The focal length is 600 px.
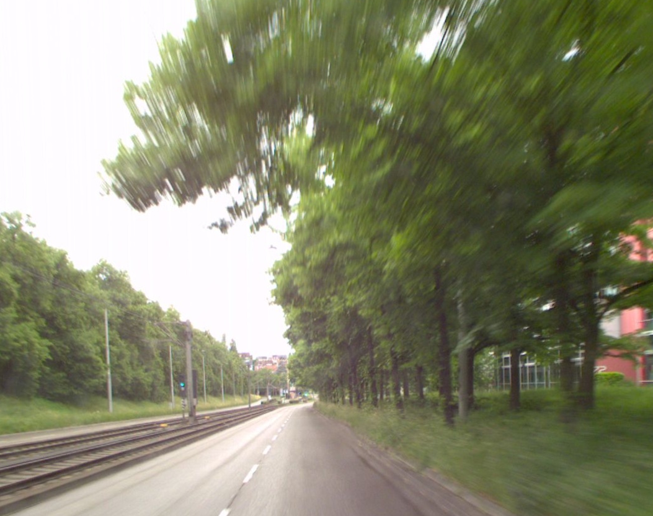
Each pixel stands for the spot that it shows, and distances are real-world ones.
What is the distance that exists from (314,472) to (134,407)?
6180 centimetres

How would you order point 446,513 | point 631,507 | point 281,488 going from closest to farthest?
point 631,507, point 446,513, point 281,488

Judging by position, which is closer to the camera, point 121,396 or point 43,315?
point 43,315

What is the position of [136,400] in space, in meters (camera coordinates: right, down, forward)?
(-24.54, 17.79, 73.86)

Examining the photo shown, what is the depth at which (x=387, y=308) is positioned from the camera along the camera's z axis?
20.8 meters

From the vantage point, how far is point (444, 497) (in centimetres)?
846

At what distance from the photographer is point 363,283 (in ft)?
53.3

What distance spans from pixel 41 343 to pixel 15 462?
110 ft

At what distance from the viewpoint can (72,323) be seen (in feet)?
182

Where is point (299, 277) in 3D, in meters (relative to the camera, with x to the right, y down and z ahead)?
(-0.70, 0.51, 14.84)

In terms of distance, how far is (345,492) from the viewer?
9.38 metres

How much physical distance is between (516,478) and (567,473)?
0.95 meters

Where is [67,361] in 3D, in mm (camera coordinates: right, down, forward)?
(-23716, 9137, 53098)

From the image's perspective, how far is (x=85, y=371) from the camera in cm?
5375

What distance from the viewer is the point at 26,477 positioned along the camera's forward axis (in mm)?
12109

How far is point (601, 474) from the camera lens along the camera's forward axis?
5.56 metres

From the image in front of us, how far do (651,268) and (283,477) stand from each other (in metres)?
16.7

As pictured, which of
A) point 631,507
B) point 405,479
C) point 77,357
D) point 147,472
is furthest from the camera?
point 77,357

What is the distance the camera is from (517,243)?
7.70 m

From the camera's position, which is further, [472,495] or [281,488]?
[281,488]

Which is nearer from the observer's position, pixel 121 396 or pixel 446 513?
pixel 446 513

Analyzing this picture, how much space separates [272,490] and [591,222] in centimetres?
633

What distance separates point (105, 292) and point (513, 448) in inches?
2928
